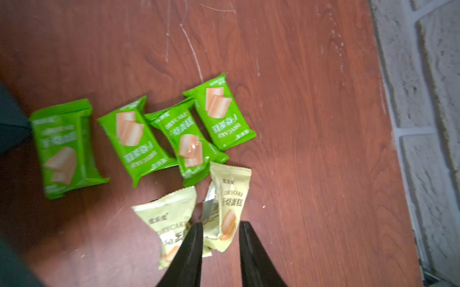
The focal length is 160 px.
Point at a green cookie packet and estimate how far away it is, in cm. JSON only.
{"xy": [61, 122], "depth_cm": 14.7}
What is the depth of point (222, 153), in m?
0.162
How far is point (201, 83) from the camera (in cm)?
18.0
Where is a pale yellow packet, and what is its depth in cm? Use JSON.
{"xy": [230, 177], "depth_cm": 16.2}
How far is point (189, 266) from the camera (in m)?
0.061
